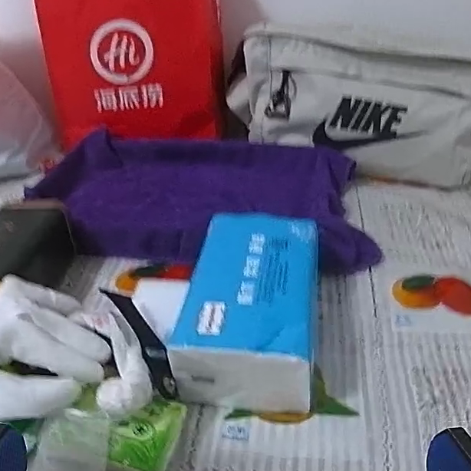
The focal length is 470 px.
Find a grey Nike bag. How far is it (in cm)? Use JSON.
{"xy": [416, 116], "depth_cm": 51.1}
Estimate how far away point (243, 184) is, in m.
0.55
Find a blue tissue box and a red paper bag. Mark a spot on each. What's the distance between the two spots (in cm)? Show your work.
Blue tissue box: at (241, 344), depth ≈ 28.2 cm
Red paper bag: at (130, 36), depth ≈ 53.1 cm
Offset in the image plane ≈ 38.2 cm
Depth offset = 53.1 - 28.2 = 24.9 cm
Straight-line distance = √(offset in the image plane² + depth offset²) = √(38.2² + 24.9²) = 45.6 cm
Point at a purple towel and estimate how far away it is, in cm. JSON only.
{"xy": [143, 199], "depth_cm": 53.7}
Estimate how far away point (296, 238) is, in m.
0.36
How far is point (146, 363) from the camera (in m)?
0.29
